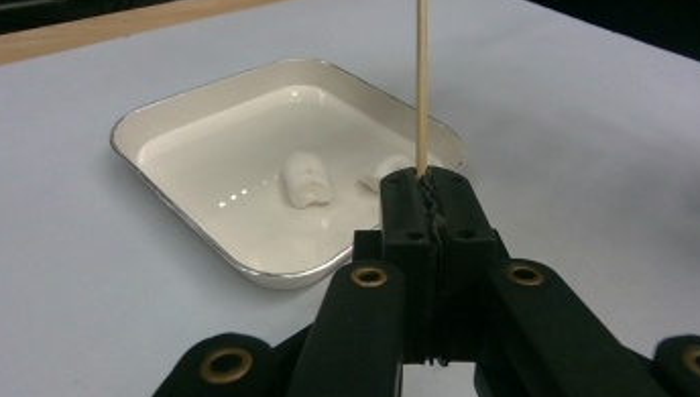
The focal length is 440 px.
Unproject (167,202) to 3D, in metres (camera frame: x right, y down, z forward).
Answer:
(-0.080, 0.002, 0.200)

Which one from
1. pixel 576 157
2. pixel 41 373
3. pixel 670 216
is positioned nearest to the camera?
pixel 41 373

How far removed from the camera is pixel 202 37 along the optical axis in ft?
1.17

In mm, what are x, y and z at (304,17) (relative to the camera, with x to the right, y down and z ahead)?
(-42, -167, 406)

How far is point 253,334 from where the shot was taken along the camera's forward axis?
0.577 ft

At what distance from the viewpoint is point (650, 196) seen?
0.26m

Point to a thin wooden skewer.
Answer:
(420,60)

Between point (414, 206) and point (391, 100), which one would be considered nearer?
point (414, 206)

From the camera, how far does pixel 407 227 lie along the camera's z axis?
85 millimetres

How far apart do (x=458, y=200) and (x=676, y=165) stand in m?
0.28

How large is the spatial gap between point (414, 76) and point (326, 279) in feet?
0.68

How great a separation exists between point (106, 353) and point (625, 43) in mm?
519

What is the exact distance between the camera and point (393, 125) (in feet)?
0.91

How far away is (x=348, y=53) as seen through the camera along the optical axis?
36.2cm

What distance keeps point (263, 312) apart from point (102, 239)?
0.08 m

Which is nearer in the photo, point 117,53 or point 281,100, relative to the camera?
point 281,100

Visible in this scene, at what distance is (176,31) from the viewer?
0.36 metres

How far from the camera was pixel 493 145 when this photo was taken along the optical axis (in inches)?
11.21
